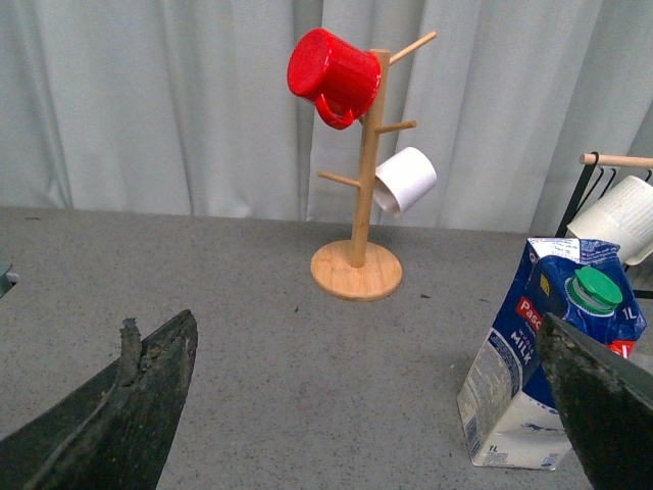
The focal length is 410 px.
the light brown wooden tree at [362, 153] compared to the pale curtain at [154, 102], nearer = the light brown wooden tree
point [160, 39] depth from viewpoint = 545 mm
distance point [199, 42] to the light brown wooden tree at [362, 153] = 284 mm
